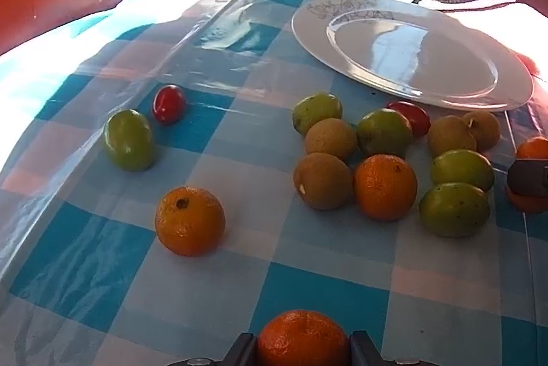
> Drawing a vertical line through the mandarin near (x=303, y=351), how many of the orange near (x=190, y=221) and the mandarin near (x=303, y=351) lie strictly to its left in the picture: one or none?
one
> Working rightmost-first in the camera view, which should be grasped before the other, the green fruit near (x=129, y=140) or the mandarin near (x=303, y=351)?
the mandarin
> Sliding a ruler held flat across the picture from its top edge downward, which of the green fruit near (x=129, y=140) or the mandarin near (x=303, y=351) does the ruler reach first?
the green fruit
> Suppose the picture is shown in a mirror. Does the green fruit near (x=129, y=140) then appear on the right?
yes
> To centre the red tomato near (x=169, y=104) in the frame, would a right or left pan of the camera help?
left
